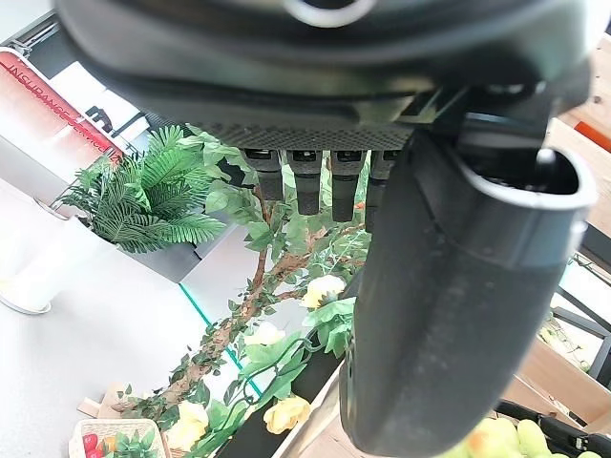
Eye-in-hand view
camera to the spot at column 383, row 129 distance pls
Options: 111 millimetres | 200 millimetres | 62 millimetres | 359 millimetres

62 millimetres

what is distance between the spot at column 377, row 327 and the spot at column 502, row 53
Options: 17 millimetres | 41 millimetres | 64 millimetres | 27 millimetres

64 millimetres

In terms of depth, which comes first from the camera: the spot at column 502, row 53 or the spot at column 377, row 327?
Options: the spot at column 502, row 53 | the spot at column 377, row 327

the spot at column 502, row 53

Could you work out the distance between the spot at column 12, row 376 and the spot at column 475, row 217?
Options: 1427 millimetres | 3058 millimetres | 6550 millimetres

1427 millimetres

Is it the case that the spot at column 12, row 376 lies farther from the camera than the spot at column 475, row 217?
Options: Yes | No

Yes

